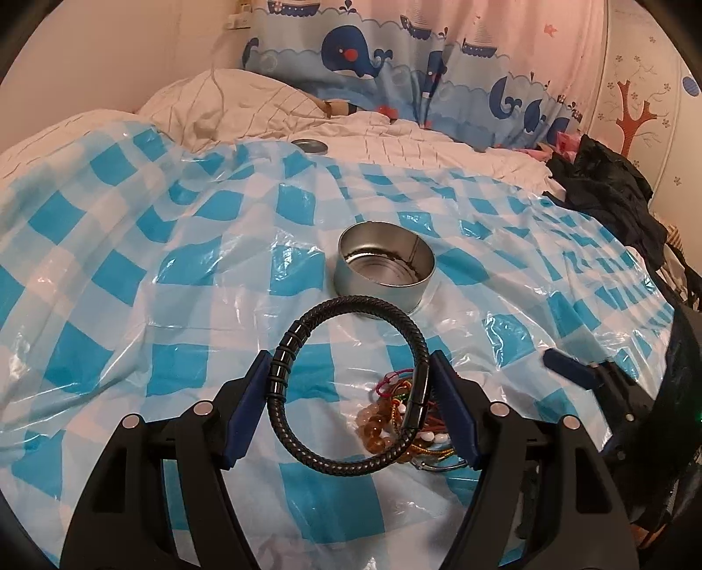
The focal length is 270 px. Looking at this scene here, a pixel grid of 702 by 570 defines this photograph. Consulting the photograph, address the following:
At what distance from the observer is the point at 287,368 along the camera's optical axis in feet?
0.36

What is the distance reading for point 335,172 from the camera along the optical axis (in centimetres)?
51.2

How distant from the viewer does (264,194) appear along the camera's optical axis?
30.2 cm

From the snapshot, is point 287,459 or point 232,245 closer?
point 287,459

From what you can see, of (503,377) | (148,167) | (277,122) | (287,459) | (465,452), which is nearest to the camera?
(465,452)

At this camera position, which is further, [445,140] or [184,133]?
[445,140]

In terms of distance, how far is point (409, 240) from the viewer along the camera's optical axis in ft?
0.98

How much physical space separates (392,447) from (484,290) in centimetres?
25.9

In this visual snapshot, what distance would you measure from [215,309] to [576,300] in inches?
18.54

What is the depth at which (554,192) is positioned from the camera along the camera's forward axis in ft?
2.51

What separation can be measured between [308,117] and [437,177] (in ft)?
1.71

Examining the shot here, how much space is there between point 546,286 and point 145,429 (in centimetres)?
38.3

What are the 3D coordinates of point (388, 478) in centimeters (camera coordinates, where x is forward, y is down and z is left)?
(13.0, 11.4, -2.4)

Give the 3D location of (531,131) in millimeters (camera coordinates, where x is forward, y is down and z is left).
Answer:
(994, -807, -953)

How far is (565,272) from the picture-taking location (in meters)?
0.35

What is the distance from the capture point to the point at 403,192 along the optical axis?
19.49 inches

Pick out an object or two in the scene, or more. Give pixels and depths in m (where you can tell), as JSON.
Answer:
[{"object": "tin lid", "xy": [309, 146]}, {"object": "black braided bracelet", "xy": [303, 338]}, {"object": "round silver tin", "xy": [384, 268], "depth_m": 0.308}, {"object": "whale-print pillow", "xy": [395, 62], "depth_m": 0.761}]

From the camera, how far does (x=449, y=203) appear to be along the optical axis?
17.40 inches
